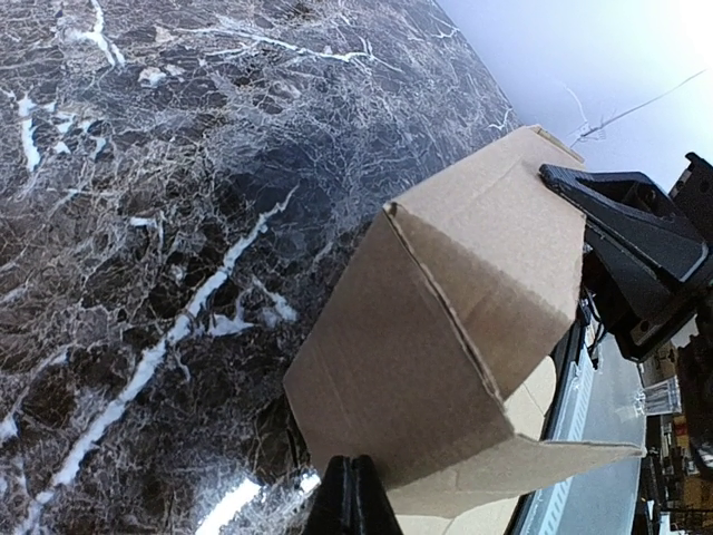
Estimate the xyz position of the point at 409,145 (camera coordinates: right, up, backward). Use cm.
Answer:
(5.0, 9.9, -29.3)

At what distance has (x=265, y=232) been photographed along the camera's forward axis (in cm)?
17.8

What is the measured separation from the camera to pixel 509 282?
0.077m

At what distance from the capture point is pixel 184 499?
0.113 meters

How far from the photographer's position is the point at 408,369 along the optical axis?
0.088 meters

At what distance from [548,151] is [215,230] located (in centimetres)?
17.2

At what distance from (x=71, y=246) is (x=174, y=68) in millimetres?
112

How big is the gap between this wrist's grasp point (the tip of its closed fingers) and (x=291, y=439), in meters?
0.067

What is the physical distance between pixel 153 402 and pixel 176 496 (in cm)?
3.6

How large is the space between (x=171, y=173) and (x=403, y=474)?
147 mm

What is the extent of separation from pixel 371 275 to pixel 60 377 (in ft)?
0.357

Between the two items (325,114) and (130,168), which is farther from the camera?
(325,114)

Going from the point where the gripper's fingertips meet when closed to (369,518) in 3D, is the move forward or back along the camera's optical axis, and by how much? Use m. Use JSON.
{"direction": "back", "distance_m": 0.030}

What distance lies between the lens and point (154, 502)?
0.106 m

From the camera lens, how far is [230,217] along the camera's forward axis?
0.167m

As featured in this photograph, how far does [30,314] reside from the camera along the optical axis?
0.100 metres

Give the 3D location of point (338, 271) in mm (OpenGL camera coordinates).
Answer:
(-5, -1, -199)

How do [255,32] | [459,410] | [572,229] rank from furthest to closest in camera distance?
[255,32]
[572,229]
[459,410]

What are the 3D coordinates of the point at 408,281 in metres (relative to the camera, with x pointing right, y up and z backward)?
(0.014, -0.003, -0.086)

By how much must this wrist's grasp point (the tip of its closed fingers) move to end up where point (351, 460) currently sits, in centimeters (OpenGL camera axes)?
(-0.1, 0.6, 0.4)

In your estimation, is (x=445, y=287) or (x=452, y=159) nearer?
(x=445, y=287)

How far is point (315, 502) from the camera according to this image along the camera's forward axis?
7.0 cm

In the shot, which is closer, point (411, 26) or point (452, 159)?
point (452, 159)

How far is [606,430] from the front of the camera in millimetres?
423

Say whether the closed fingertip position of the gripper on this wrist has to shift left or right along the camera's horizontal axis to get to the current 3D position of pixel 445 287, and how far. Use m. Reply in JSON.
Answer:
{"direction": "right", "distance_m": 0.019}

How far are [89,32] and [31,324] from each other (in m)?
0.149

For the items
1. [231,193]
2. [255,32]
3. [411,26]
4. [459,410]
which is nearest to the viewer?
[459,410]
